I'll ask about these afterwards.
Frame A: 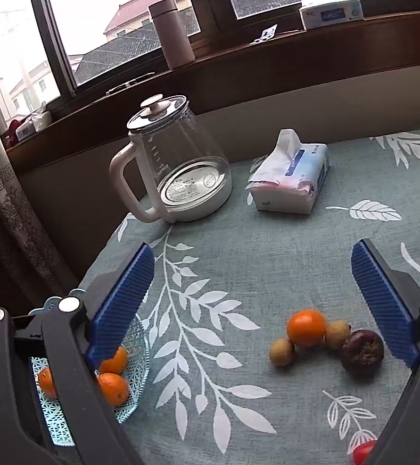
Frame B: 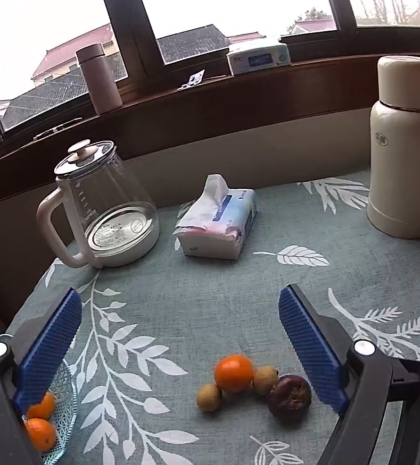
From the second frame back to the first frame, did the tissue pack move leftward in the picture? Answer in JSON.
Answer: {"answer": "no"}
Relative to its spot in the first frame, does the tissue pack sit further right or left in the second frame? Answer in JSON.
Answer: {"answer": "left"}
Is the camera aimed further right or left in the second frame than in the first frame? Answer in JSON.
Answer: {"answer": "right"}
